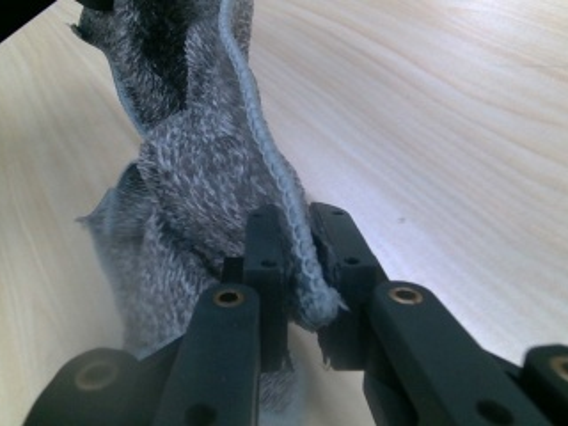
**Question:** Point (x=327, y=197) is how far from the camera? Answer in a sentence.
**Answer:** Its depth is about 229 mm.

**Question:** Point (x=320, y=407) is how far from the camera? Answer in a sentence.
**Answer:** Its depth is about 179 mm.

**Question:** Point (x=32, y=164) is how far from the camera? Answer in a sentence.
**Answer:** Its depth is about 324 mm.

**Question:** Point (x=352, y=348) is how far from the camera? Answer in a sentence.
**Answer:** Its depth is about 80 mm.

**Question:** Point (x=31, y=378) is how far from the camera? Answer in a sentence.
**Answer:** Its depth is about 225 mm.

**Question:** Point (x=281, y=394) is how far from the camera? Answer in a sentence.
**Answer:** Its depth is about 180 mm.

